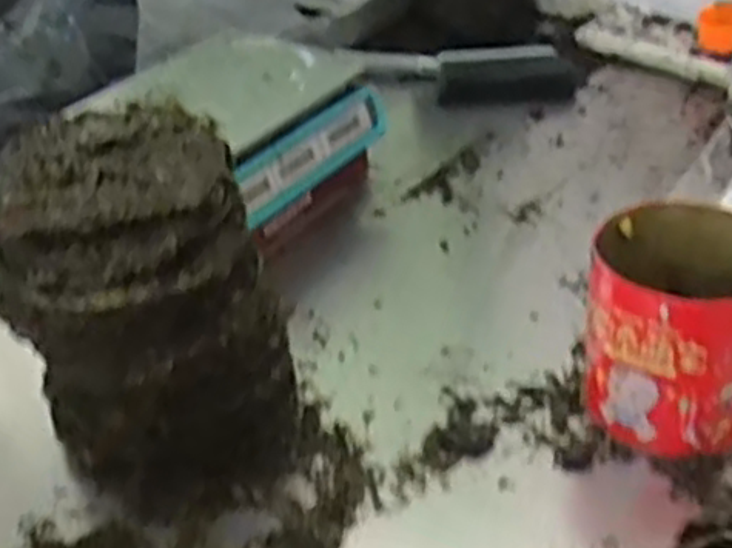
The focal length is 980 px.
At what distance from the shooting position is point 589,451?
951 mm

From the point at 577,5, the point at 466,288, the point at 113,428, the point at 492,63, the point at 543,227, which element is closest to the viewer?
the point at 113,428

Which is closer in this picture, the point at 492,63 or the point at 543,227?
the point at 543,227

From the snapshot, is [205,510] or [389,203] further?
[389,203]

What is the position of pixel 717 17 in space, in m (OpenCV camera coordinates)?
(0.556, -0.406, 1.536)

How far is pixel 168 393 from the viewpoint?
0.826 meters

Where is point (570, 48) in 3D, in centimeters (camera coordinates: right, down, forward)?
(33.5, -36.9, 159.1)

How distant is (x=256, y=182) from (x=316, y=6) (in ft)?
1.637

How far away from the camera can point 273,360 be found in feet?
3.026

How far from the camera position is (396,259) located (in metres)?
1.182

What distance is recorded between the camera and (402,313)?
1.115m

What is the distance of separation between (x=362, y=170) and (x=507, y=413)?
0.467 metres

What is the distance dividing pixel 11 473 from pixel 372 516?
1.658 feet

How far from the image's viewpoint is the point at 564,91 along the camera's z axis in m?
1.546

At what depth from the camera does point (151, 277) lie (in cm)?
75.7

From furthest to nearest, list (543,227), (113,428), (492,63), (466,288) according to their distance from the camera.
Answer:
(492,63) > (543,227) > (466,288) > (113,428)

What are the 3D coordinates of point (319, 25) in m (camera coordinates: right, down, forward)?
(-0.073, -0.393, 1.547)

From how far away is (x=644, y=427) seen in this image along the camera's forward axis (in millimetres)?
917

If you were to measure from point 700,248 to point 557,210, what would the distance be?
14.16 inches

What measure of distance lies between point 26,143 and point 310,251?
0.427 m

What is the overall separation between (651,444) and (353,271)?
40.7 centimetres

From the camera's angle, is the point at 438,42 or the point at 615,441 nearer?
the point at 615,441

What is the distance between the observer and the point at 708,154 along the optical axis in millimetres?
1302
